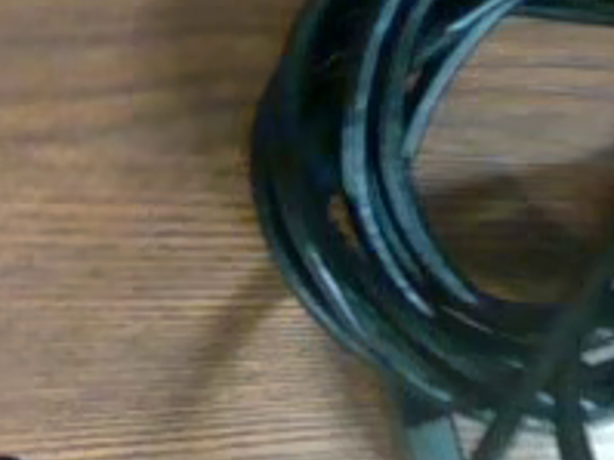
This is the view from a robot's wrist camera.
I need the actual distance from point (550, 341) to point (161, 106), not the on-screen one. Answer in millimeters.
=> 85
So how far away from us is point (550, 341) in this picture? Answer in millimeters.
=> 191
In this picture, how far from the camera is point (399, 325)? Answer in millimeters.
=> 186
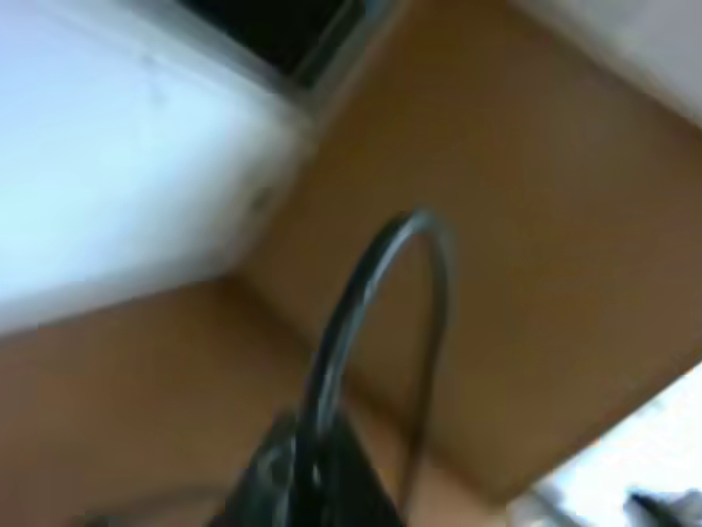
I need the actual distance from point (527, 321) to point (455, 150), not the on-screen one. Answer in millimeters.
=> 362
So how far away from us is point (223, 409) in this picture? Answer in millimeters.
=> 628
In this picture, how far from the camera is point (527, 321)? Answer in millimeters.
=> 953
